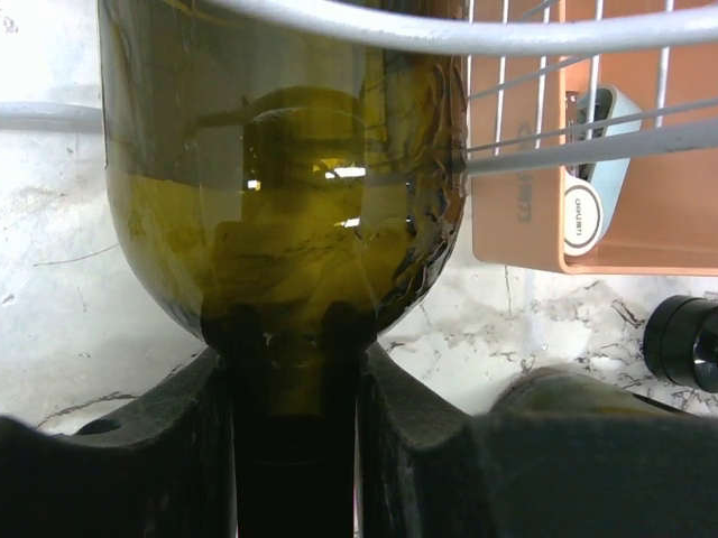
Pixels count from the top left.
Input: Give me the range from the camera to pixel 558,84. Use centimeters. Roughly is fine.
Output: roughly 15 centimeters
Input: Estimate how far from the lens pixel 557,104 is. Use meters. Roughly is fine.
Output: roughly 0.15 meters
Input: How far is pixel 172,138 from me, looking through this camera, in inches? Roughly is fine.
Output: roughly 3 inches
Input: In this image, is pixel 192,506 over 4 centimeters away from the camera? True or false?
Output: true
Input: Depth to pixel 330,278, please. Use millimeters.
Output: roughly 84 millimeters
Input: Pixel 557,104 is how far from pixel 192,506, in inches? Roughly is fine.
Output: roughly 6 inches
